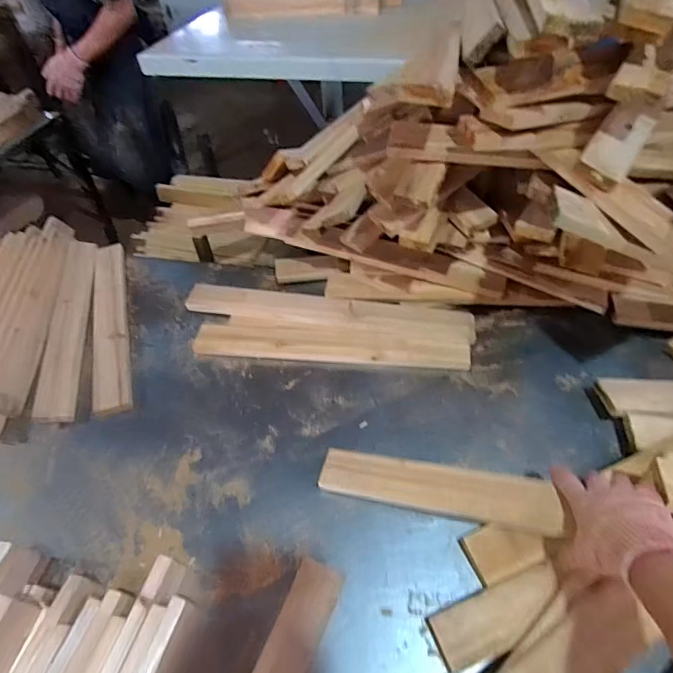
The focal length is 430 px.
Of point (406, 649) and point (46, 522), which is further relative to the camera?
point (46, 522)

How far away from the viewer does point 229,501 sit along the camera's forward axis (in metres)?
0.639

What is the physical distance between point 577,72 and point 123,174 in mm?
1844

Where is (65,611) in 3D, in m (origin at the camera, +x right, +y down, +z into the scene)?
(-0.320, 0.324, 0.508)

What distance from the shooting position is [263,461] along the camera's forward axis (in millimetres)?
678

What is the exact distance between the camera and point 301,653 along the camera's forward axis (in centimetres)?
49.8

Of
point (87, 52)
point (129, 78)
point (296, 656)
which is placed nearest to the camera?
point (296, 656)

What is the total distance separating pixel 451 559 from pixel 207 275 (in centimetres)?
74.9

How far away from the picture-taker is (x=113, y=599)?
513 millimetres

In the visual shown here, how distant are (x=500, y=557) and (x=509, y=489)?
3.49 inches

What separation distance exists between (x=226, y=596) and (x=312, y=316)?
479 millimetres

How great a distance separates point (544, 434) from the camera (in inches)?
27.06

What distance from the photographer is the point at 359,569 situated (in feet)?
1.840

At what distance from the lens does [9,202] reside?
1965mm

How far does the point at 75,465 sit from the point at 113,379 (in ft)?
0.526

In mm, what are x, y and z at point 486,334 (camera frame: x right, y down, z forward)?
(291, -4, 835)

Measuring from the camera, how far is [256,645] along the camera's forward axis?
1.702ft

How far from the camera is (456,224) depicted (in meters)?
0.754

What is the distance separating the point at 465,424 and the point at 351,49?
1458mm

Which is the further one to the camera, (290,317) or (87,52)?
(87,52)

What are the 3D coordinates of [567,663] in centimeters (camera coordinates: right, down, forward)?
(24.5, 34.6, 45.6)

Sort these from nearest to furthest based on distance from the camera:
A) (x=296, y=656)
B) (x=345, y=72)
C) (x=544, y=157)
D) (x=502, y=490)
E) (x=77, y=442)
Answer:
(x=296, y=656), (x=502, y=490), (x=544, y=157), (x=77, y=442), (x=345, y=72)

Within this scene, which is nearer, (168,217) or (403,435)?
(403,435)
